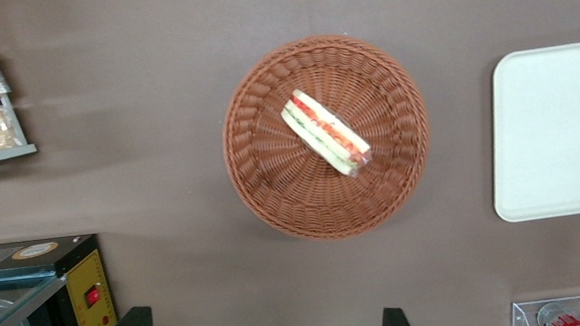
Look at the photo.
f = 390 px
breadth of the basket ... 29 centimetres
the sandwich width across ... 5 centimetres
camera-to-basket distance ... 61 centimetres
